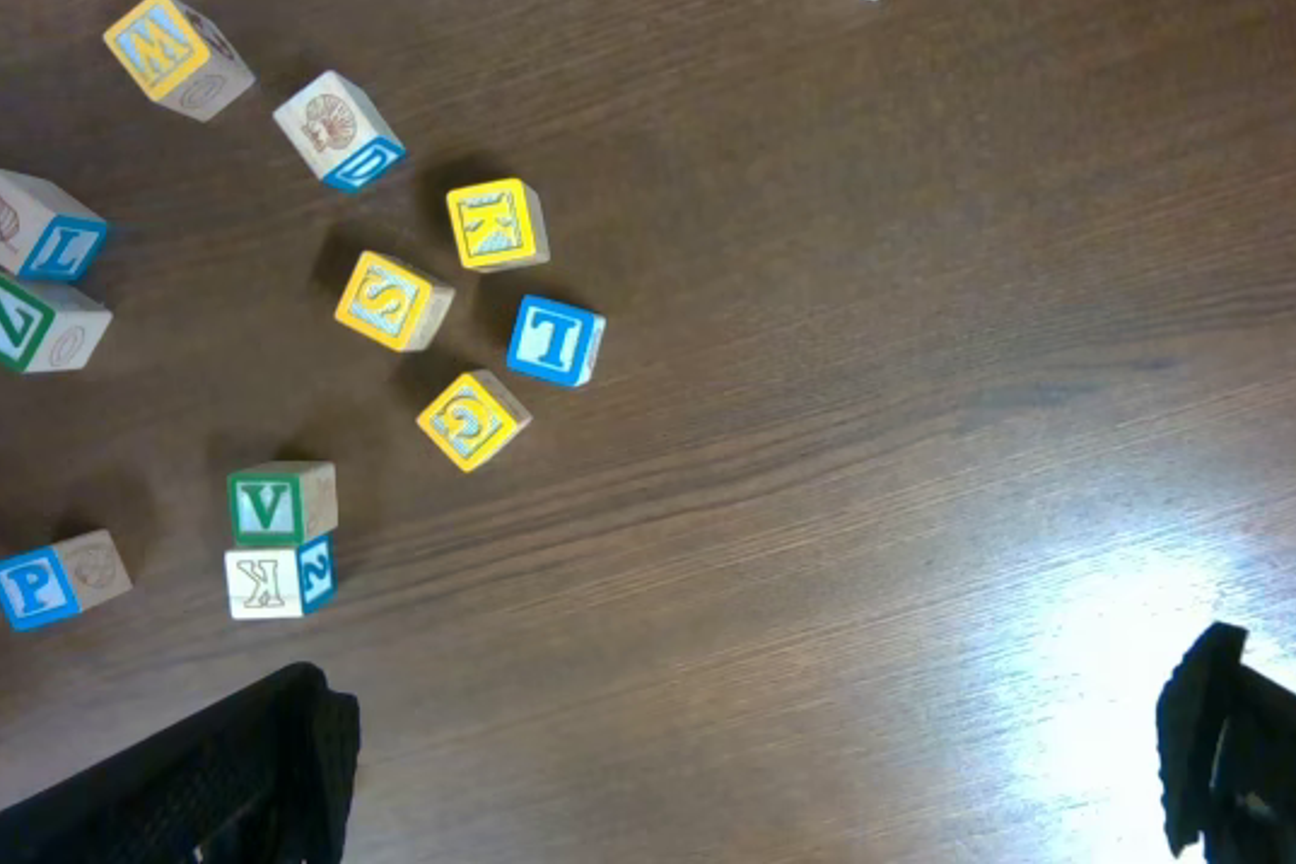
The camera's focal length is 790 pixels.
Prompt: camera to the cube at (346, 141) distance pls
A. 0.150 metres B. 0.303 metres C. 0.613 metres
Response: B

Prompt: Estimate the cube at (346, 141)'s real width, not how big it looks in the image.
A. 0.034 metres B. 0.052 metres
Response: A

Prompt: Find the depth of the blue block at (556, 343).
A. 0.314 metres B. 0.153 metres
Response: A

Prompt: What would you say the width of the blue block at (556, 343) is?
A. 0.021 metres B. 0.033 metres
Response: B

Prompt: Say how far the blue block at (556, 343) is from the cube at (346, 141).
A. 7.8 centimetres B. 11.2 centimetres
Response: B

